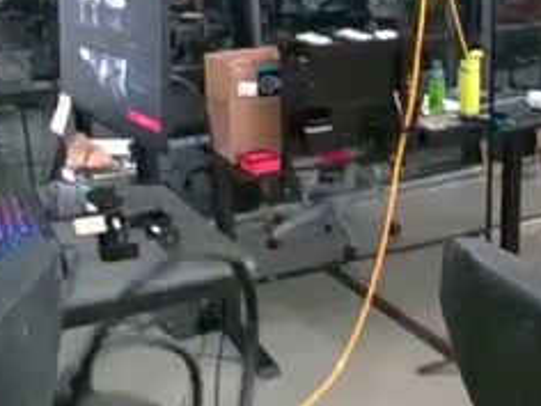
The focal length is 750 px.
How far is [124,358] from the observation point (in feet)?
9.315

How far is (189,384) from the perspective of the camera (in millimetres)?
2676

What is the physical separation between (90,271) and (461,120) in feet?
6.835

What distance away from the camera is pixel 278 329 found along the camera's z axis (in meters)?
3.066

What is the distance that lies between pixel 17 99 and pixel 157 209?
2388 millimetres

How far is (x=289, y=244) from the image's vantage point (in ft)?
12.187

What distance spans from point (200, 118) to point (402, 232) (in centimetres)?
152.9

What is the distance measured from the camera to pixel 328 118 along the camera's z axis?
8.219 ft

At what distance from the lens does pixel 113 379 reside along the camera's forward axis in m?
2.702

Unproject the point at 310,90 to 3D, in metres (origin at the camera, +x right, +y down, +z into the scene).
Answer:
(0.126, -0.373, 2.453)

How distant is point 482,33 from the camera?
175.51 inches

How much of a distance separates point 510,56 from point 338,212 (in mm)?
1891

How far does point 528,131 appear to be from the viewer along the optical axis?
9.685 ft

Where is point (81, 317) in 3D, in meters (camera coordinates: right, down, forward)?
(-0.277, 0.165, 1.077)

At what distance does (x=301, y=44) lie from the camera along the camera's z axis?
2401 mm

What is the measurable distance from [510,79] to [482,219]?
136.8 cm

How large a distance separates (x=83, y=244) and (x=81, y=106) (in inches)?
11.13

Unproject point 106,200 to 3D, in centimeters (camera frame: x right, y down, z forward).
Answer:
(-31.4, -0.6, 139.8)
